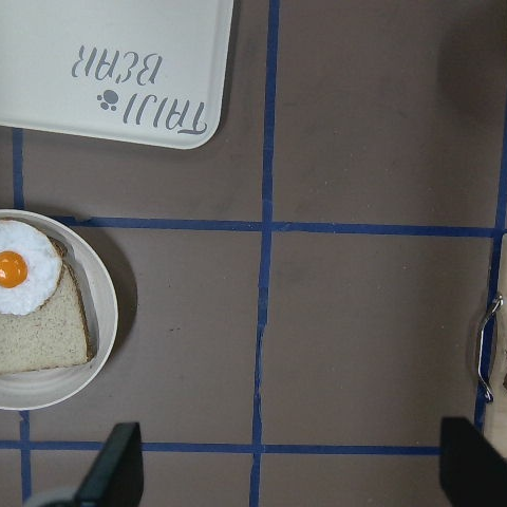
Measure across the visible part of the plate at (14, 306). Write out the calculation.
Physical span: about 19.7 cm
Edges: (14, 210), (14, 409)
Span in pixels = 409 - 210 = 199 px
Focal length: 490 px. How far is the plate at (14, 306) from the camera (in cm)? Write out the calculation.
Distance from the camera = focal length * physical span / span in pixels = 490 * 19.7 / 199 = 48.5 cm
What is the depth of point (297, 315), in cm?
50.8
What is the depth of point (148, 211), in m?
0.489
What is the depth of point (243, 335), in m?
0.509
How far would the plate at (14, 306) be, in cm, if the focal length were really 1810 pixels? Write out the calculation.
Distance from the camera = focal length * physical span / span in pixels = 1810 * 19.7 / 199 = 179.2 cm
